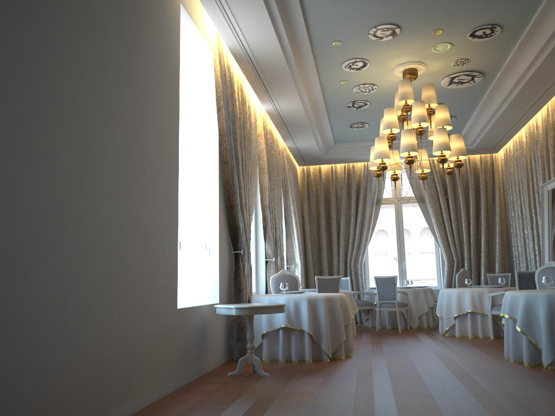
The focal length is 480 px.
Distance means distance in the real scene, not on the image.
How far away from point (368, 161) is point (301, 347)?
7.18 metres

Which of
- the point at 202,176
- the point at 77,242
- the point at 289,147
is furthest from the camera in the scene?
the point at 289,147

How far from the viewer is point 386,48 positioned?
695 centimetres

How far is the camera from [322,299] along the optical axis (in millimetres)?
6293

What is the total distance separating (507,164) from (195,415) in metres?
10.1

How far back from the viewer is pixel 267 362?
6123 millimetres

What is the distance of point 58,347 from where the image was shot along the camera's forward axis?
9.57 feet

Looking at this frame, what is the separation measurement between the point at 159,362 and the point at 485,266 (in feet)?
30.6

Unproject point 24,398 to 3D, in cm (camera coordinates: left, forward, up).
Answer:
(138, 262, -104)

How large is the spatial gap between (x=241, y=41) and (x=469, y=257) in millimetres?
8087

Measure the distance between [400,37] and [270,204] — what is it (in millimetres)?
3686

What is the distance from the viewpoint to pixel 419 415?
3550 millimetres

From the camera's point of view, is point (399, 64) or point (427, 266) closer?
point (399, 64)

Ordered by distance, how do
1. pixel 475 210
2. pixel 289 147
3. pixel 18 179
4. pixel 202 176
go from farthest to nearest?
pixel 475 210 → pixel 289 147 → pixel 202 176 → pixel 18 179

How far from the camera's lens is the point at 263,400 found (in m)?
4.12

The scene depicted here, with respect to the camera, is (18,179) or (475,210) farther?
(475,210)

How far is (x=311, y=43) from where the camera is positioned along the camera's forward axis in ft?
22.1

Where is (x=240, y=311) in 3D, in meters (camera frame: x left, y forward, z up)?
(0.39, 5.09, -1.10)

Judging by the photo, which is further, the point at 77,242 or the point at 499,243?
the point at 499,243

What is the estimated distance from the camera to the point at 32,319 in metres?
2.71

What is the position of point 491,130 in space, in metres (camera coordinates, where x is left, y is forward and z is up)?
(-4.49, 10.06, 1.62)

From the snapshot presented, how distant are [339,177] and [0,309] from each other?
1077cm

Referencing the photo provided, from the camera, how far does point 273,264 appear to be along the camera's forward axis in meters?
8.97
